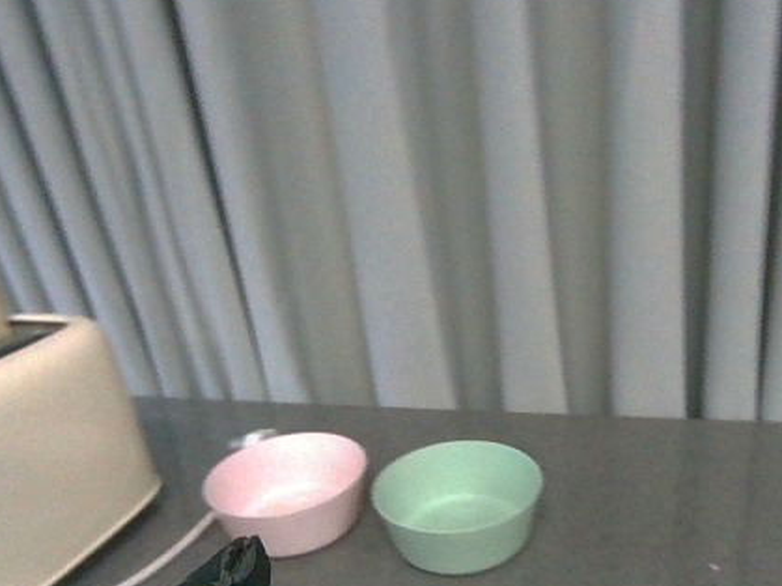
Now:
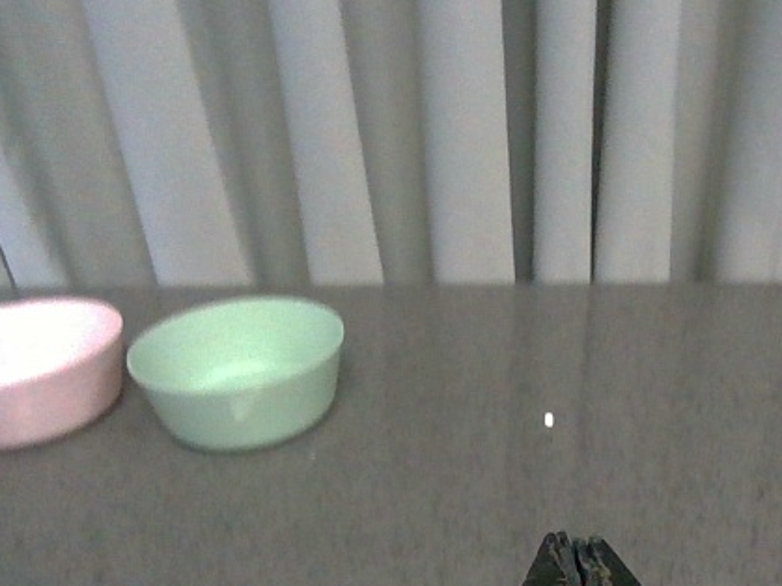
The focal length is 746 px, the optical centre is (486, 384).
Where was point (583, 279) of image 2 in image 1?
[749, 419]
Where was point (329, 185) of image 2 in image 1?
[526, 332]
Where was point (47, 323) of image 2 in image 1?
[306, 451]
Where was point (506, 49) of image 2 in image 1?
[685, 222]
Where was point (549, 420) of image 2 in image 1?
[715, 567]
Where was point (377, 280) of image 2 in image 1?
[562, 411]
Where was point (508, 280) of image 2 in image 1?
[678, 418]
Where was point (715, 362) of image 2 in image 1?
out of view
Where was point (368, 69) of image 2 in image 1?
[563, 238]
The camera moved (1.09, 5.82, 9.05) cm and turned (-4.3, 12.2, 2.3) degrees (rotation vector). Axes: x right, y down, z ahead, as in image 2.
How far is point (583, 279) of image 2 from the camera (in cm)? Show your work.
Same point in image 1: (749, 419)
Lens distortion: small
Without the rotation = (749, 419) rotated by (4.3, -12.2, -2.3) degrees = (580, 355)
Disparity in y = 355 - 279 = 76 px
Pixels from centre = 355 - 384 = -29 px
Depth = (focal length * move down - pixels from centre * move ahead) / disparity = (746 * 5.82 - (-29) * 9.05) / 76 = (4341.72 - (-262.45)) / 76 = 4604.17 / 76 = 60.6 cm
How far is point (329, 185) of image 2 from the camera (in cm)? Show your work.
Same point in image 1: (526, 332)
Lens distortion: small
Without the rotation = (526, 332) rotated by (4.3, -12.2, -2.3) degrees = (362, 276)
Disparity in y = 276 - 185 = 91 px
Pixels from centre = 276 - 384 = -108 px
Depth = (focal length * move down - pixels from centre * move ahead) / disparity = (746 * 5.82 - (-108) * 9.05) / 91 = (4341.72 - (-977.4)) / 91 = 5319.12 / 91 = 58.5 cm
